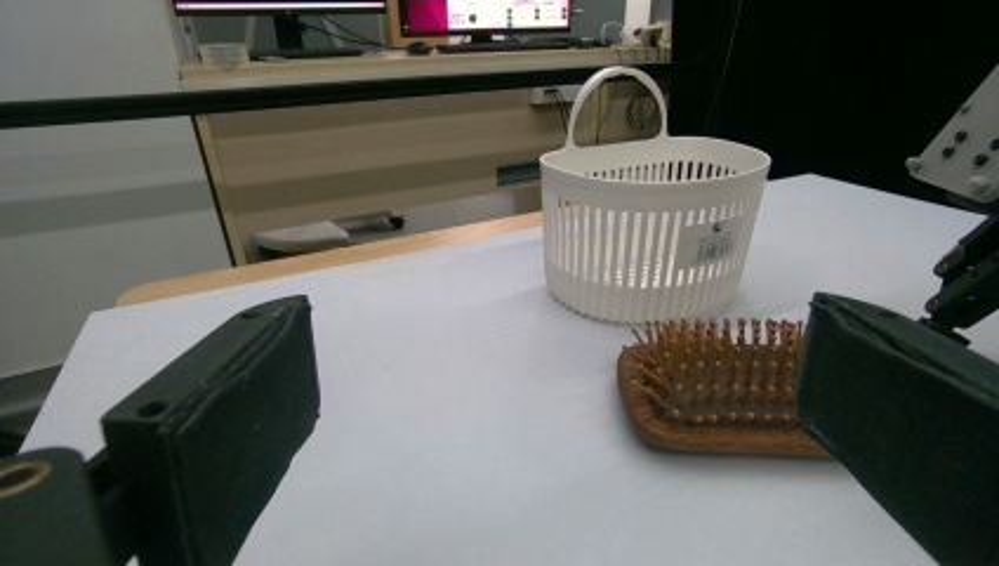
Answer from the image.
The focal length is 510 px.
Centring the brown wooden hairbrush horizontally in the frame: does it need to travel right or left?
Left
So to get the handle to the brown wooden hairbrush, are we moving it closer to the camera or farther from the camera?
Closer
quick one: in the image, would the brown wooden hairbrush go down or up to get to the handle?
Up
